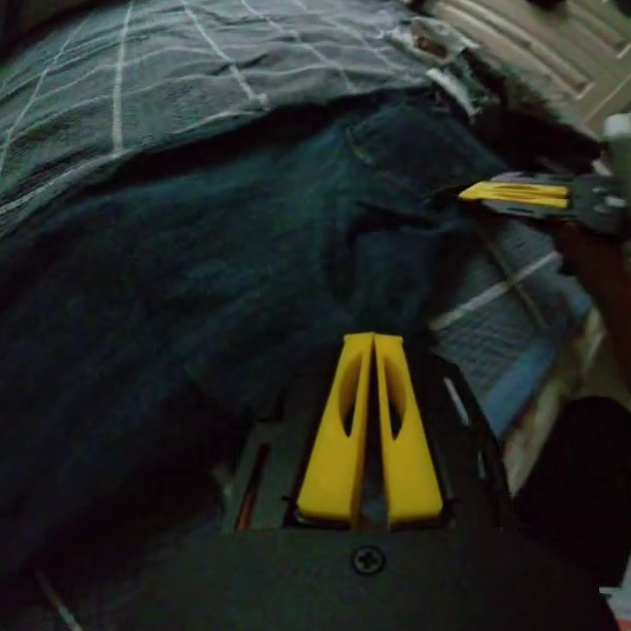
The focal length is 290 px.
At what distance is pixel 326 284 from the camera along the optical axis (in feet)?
1.064

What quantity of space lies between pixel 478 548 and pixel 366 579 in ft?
0.077

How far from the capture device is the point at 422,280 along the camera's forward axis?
37.5cm

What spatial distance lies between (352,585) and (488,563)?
0.027 metres

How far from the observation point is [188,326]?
25.9 cm

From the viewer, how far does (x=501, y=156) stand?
58.1 cm

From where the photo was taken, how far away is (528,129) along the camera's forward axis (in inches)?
19.84

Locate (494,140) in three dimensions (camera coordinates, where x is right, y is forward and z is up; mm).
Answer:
(415, 553, 450)

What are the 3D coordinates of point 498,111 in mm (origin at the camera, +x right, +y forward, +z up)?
(398, 495, 498)

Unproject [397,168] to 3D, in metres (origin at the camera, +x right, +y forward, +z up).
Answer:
(0.129, 0.443, 0.250)

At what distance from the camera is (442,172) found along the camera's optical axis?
0.461 metres

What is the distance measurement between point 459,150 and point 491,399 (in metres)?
0.487

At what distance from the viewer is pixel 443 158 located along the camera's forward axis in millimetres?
473

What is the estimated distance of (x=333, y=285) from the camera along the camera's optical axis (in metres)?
0.328

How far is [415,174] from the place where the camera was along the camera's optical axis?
445mm
